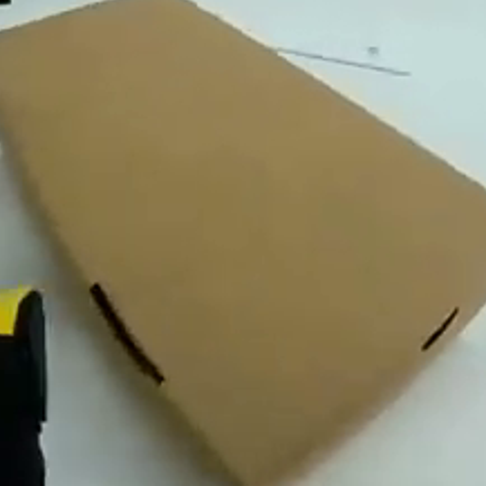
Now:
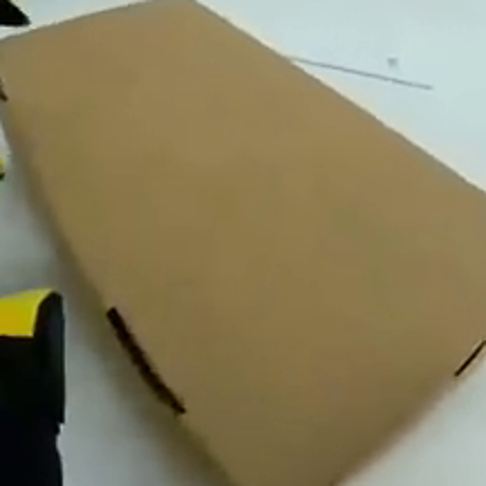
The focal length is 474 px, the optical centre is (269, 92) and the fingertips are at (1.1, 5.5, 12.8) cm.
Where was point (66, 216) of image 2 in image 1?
[52, 204]
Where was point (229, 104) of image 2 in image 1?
[210, 90]
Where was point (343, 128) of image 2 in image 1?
[321, 111]
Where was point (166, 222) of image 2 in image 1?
[149, 206]
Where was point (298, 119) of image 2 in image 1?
[278, 104]
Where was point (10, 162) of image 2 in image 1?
out of view
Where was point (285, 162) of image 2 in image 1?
[264, 144]
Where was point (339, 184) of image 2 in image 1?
[316, 165]
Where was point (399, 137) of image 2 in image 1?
[383, 125]
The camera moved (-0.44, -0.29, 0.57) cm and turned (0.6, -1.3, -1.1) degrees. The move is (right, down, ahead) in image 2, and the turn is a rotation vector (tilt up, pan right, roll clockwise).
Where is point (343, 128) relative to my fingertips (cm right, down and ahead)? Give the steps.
Same point in image 1: (321, 111)
Lens distortion: small
Corrected for the turn = (321, 111) rotated by (-0.6, 1.3, 1.1) degrees = (332, 117)
Shift in x = 332 - 343 = -11 px
Pixels from centre = 332 - 269 = 63 px
Depth = (focal length × move right - pixels from centre × move ahead) / shift = (474 × (-0.44) - 63 × 0.57) / (-11) = (-208.56 - 35.91) / (-11) = -244.47 / (-11) = 22.2 cm
Right of the camera = (x - centre x) × depth / focal length = (343 - 269) × 22.2 / 474 = 3.5 cm
Down from the camera = (y - centre y) × depth / focal length = (128 - 92) × 22.2 / 474 = 1.7 cm
From the fingertips = (right, down, depth) - fingertips = (3.5, 1.7, 22.2) - (1.1, 5.5, 12.8) = (2.4, -3.8, 9.4) cm
Between the fingers? no
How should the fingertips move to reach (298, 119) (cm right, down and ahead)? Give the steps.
Same point in image 1: (278, 104)
Lens distortion: small
Corrected for the turn = (278, 104) rotated by (-0.6, 1.3, 1.1) degrees = (288, 109)
Shift in x = 288 - 298 = -10 px
Pixels from centre = 288 - 269 = 19 px
Depth = (focal length × move right - pixels from centre × move ahead) / shift = (474 × (-0.44) - 19 × 0.57) / (-10) = (-208.56 - 10.83) / (-10) = -219.39 / (-10) = 21.9 cm
Right of the camera = (x - centre x) × depth / focal length = (298 - 269) × 21.9 / 474 = 1.3 cm
Down from the camera = (y - centre y) × depth / focal length = (119 - 92) × 21.9 / 474 = 1.2 cm
From the fingertips = (right, down, depth) - fingertips = (1.3, 1.2, 21.9) - (1.1, 5.5, 12.8) = (0.2, -4.3, 9.1) cm
Between the fingers? no
